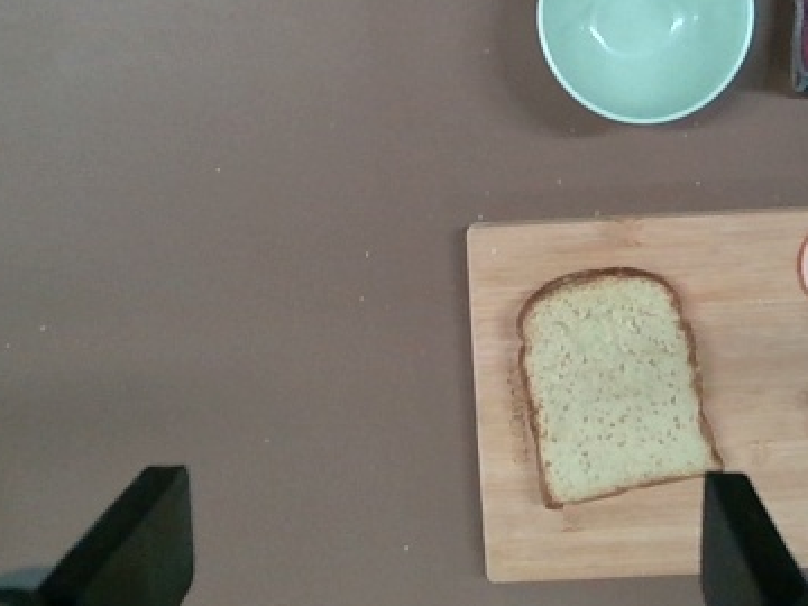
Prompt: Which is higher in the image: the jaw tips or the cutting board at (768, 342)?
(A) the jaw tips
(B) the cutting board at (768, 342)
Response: B

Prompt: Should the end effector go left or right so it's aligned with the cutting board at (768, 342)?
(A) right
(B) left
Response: A

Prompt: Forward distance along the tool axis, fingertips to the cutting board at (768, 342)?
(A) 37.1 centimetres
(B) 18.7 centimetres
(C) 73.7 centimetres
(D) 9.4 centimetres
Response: A

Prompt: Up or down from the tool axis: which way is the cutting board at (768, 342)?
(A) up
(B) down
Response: B

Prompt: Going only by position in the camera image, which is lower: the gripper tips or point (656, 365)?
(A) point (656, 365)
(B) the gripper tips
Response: B

